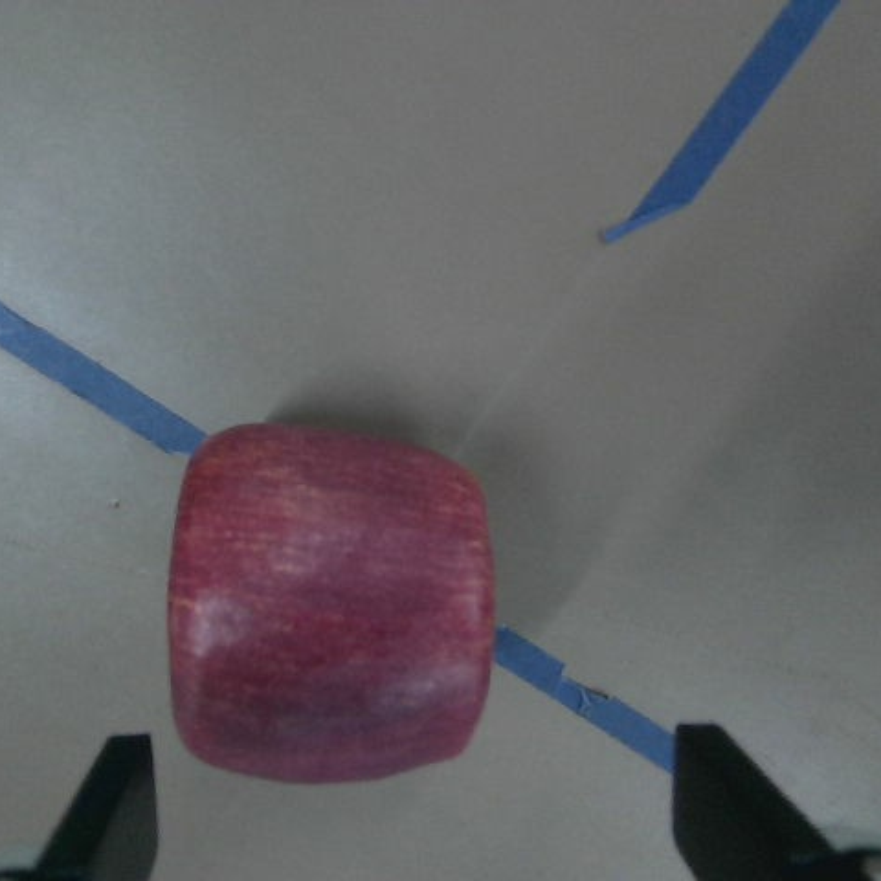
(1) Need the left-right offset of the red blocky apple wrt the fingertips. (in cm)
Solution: 1.4 centimeters left.
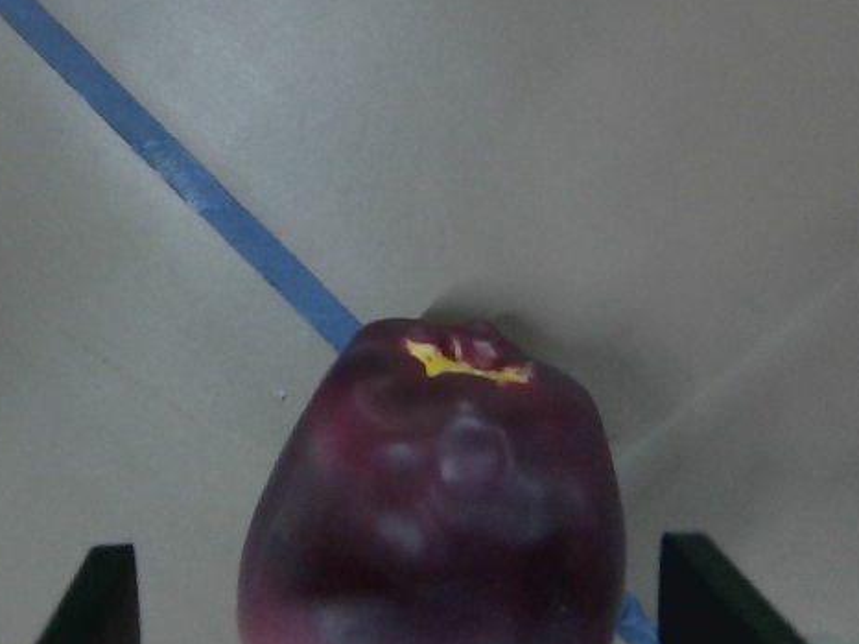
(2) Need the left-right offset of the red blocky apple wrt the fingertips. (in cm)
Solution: 0.6 centimeters right.
